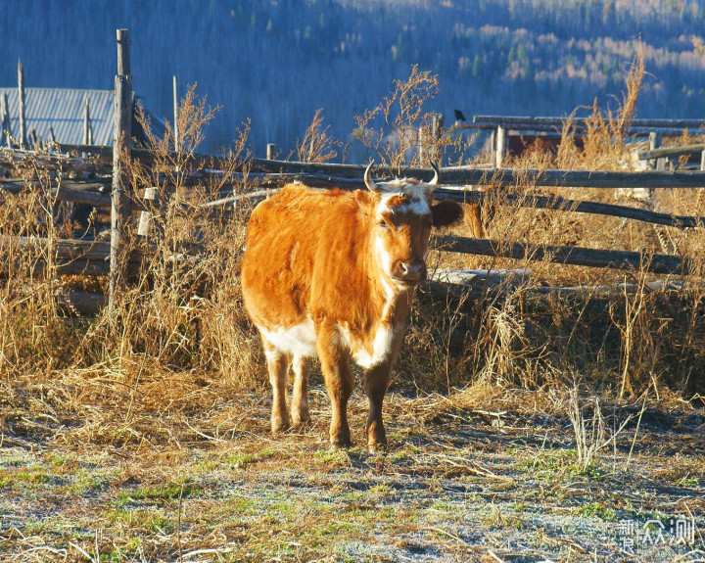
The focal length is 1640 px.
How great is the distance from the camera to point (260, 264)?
1191 centimetres

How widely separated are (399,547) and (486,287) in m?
7.11

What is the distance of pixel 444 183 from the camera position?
15.7 metres

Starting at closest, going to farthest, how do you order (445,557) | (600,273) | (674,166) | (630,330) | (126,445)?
(445,557) < (126,445) < (630,330) < (600,273) < (674,166)

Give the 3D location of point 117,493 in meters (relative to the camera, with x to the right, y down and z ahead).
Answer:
(-1.24, 1.12, 8.66)

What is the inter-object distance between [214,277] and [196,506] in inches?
258

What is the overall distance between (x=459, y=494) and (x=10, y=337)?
252 inches

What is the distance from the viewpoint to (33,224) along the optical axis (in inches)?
642

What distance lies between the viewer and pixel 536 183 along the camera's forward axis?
620 inches

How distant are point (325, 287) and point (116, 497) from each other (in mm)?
2430

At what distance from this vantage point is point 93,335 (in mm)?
14328

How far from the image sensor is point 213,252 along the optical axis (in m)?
14.8

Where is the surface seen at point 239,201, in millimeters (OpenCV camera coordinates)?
(-1075, -763, 15609)

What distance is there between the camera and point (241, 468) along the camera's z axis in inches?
377

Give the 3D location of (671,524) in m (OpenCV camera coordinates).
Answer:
(1.54, 1.17, 7.93)

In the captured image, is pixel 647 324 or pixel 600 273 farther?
pixel 600 273

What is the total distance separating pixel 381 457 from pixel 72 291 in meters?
6.68

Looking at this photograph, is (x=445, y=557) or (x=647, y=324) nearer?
(x=445, y=557)

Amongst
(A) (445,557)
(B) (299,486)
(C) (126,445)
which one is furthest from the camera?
(C) (126,445)

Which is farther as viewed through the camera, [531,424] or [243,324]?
[243,324]

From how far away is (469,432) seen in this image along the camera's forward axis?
1126cm

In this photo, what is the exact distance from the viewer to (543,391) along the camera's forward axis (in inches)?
515

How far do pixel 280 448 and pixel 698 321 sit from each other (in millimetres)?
5070
